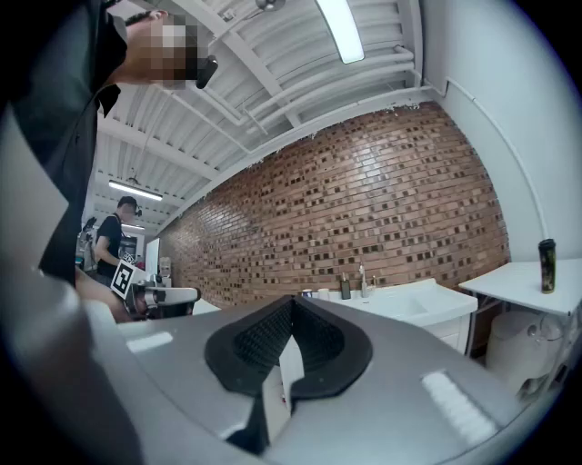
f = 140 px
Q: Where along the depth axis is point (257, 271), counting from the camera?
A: 1370 mm.
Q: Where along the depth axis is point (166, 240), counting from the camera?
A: 2825 mm.
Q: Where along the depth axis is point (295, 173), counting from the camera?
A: 1386 mm.
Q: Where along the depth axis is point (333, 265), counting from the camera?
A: 1062 mm.
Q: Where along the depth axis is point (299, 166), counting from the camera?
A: 1376 mm.
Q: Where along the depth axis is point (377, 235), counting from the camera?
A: 953 mm.
